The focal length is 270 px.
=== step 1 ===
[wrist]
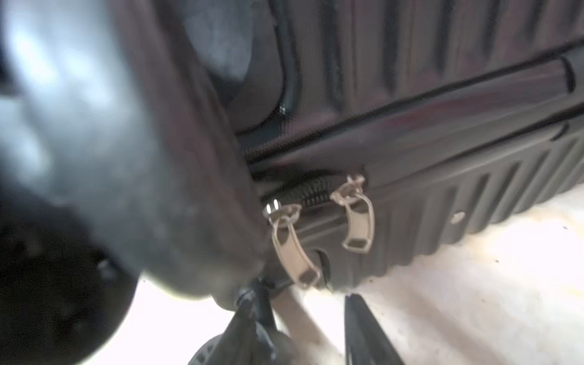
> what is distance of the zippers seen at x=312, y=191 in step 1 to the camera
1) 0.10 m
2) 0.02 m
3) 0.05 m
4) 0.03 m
1)
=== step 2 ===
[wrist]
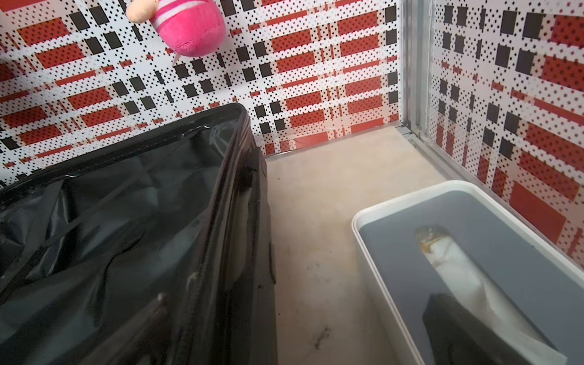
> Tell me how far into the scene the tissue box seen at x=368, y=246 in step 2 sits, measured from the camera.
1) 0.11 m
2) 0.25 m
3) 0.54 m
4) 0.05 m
2)
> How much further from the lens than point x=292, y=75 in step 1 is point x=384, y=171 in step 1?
0.03 m
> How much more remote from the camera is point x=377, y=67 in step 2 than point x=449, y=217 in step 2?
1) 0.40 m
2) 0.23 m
2)
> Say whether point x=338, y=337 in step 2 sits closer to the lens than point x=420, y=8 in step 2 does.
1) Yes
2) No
1)
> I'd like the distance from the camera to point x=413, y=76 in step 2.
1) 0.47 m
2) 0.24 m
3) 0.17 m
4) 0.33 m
1)
